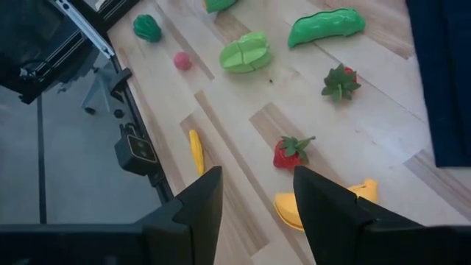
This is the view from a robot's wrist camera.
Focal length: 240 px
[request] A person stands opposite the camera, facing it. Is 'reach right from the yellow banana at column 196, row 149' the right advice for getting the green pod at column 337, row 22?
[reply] no
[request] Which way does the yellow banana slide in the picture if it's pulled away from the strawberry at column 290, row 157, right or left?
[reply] left
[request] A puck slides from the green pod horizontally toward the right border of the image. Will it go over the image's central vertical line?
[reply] no
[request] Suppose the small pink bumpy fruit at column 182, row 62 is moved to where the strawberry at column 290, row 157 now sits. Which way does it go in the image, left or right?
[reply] right
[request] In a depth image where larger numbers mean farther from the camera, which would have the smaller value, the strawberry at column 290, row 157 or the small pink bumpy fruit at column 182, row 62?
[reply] the strawberry
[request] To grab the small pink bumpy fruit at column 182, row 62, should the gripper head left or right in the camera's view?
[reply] left
